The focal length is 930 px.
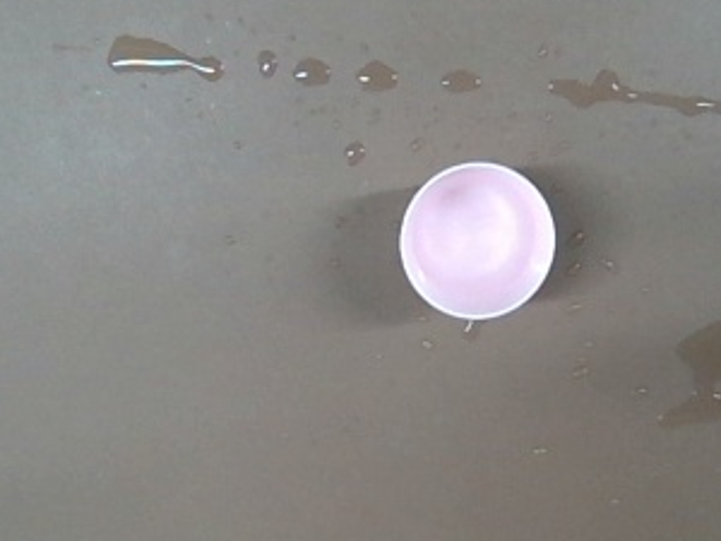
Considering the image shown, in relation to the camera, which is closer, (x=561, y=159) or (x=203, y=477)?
(x=561, y=159)

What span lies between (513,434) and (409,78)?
217 mm

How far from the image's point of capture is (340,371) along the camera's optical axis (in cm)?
55.8

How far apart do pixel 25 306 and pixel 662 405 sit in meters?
0.386

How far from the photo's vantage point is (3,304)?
56.4 centimetres

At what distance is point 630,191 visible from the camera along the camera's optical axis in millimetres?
535

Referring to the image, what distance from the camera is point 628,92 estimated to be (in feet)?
1.732

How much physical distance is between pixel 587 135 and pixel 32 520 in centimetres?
41.0

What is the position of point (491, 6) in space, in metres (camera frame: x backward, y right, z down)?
(-0.527, 0.073, -0.145)

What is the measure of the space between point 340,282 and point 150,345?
0.394 feet

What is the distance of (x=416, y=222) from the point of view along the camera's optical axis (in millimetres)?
523

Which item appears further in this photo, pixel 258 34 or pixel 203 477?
pixel 203 477

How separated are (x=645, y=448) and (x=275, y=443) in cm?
22.6

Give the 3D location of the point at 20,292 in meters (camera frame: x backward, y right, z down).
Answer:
(-0.562, -0.201, 0.014)

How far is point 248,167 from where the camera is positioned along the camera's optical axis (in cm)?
54.6

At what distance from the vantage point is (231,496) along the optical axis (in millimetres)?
571

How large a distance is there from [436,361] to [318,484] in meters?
0.106

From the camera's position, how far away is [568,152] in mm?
534

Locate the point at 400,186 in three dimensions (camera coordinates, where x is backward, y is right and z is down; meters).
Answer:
(-0.542, 0.023, -0.047)

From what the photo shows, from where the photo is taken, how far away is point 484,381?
0.553 meters
